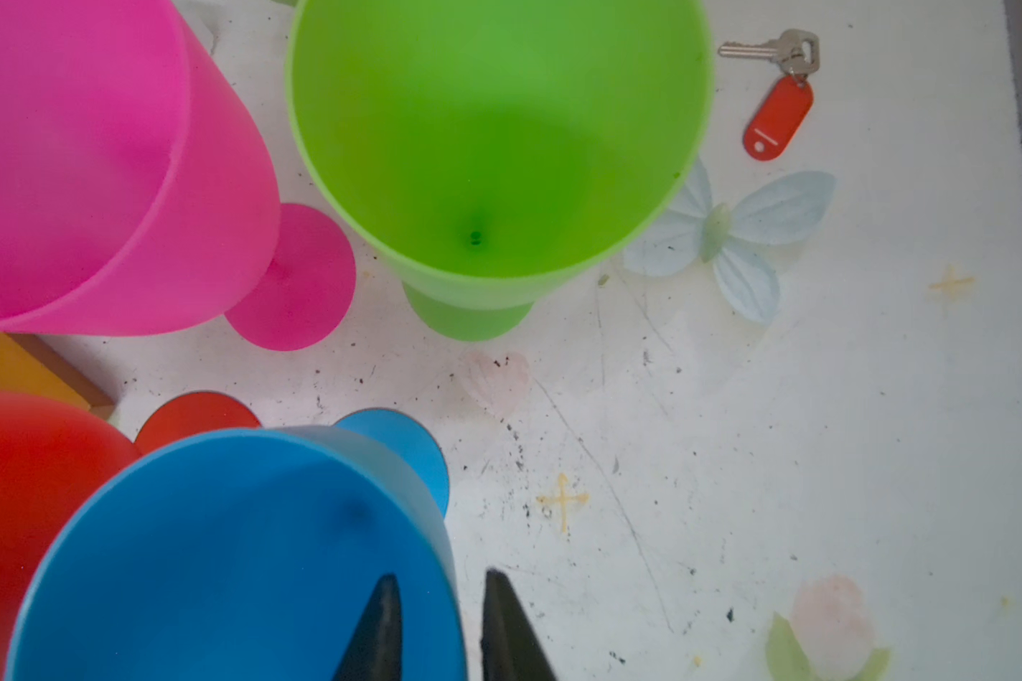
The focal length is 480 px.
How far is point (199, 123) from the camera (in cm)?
9.8
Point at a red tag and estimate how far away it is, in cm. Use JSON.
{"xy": [786, 106], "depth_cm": 25.8}
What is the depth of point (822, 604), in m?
0.238
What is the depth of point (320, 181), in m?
0.093
